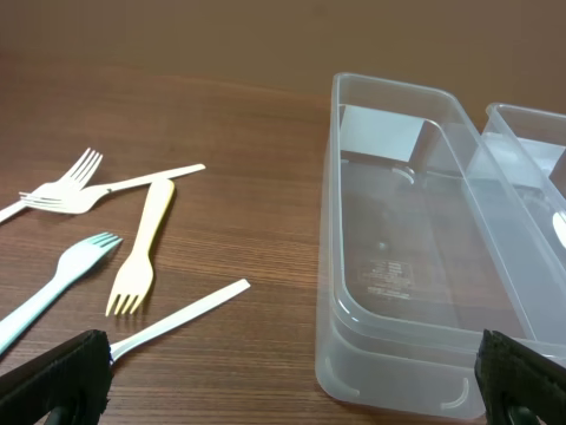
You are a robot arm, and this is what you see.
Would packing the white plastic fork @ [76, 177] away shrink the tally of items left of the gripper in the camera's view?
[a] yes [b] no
[a]
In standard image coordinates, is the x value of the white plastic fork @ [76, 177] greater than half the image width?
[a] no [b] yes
[a]
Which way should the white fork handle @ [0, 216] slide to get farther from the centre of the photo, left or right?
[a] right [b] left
[b]
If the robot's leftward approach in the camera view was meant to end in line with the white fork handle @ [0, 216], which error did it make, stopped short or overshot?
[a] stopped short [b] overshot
[a]
